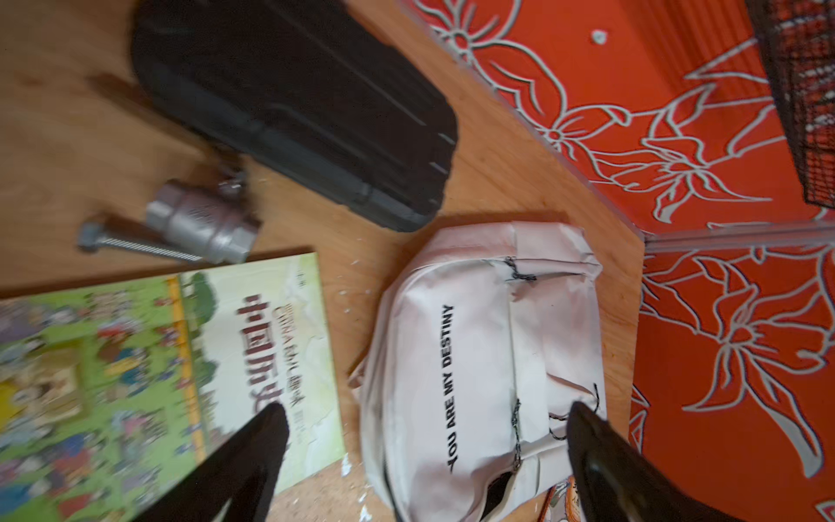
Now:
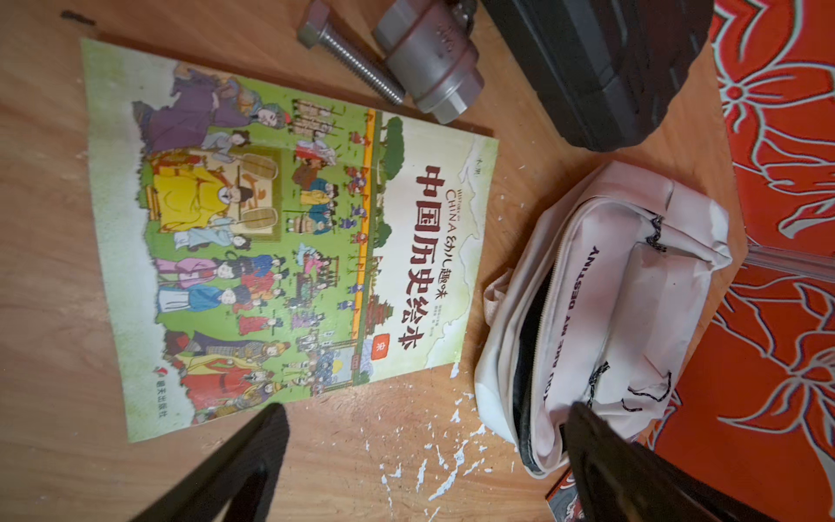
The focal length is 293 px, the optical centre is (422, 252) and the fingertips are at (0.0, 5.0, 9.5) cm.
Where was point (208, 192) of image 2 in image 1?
[1, 401]
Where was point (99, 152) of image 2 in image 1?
out of view
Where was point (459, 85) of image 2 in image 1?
[231, 236]
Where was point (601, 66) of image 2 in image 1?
[357, 186]
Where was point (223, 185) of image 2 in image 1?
[17, 389]
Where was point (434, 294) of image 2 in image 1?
[288, 403]
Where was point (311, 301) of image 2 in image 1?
[140, 458]
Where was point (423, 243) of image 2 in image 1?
[258, 362]
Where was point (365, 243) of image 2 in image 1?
[191, 385]
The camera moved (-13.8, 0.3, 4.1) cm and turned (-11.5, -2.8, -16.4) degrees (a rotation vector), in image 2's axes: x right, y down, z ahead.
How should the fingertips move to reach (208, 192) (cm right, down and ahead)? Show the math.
Match in image 1: (1, 401)
Lens distortion: small
Without the rotation = (1, 401) rotated by (11.5, 2.8, 16.4) degrees = (42, 220)
Disparity in x = 42 - 208 = -166 px
Pixels from centre = 42 - 422 = -380 px
Depth = (focal length · move right - pixels from centre · move ahead) / disparity = (293 · (-13.8) - (-380) · 4.1) / (-166) = (-4043.4 - (-1558)) / (-166) = -2485.4 / (-166) = 15.0 cm
Right of the camera ≈ -11.0 cm
Down from the camera ≈ -2.9 cm
Offset = (right, down, depth) - fingertips = (-11.0, -2.9, 15.0) - (0.0, 5.0, 9.5) = (-11.0, -7.9, 5.5) cm
Is that point where the fingertips would close? no
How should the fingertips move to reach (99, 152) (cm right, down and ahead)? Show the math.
Match in image 1: out of view, so can't triangulate
Depth ≈ 13.2 cm
Right of the camera ≈ -14.6 cm
Down from the camera ≈ -4.2 cm
Offset = (right, down, depth) - fingertips = (-14.6, -4.2, 13.2) - (0.0, 5.0, 9.5) = (-14.6, -9.2, 3.7) cm
Is that point where the fingertips would close? no
